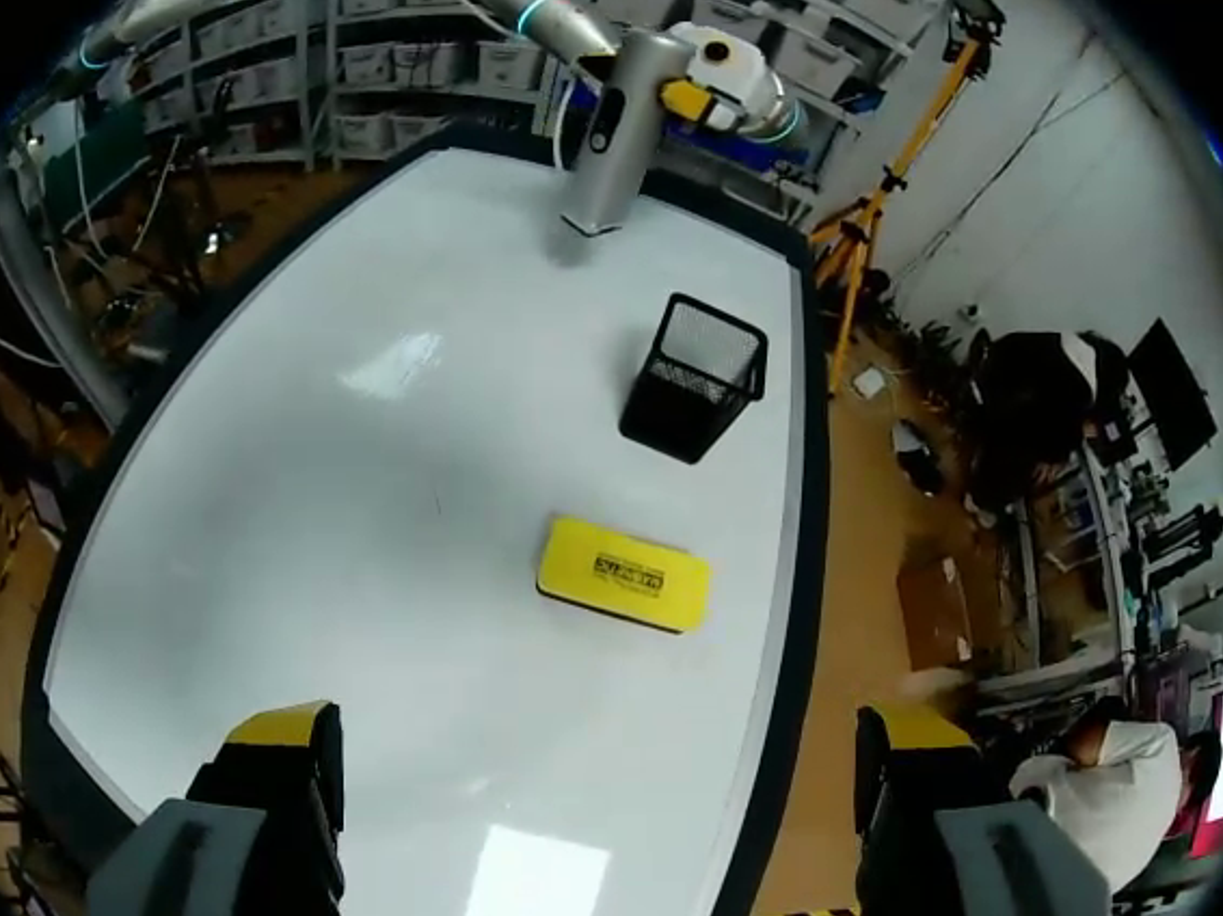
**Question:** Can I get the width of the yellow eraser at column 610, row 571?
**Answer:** The width of the yellow eraser at column 610, row 571 is 4.9 centimetres.

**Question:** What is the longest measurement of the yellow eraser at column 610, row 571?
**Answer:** Tip to tip, the yellow eraser at column 610, row 571 measures about 10.9 centimetres.

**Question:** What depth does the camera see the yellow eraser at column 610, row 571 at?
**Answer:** From the lens, the yellow eraser at column 610, row 571 is about 28.4 centimetres away.

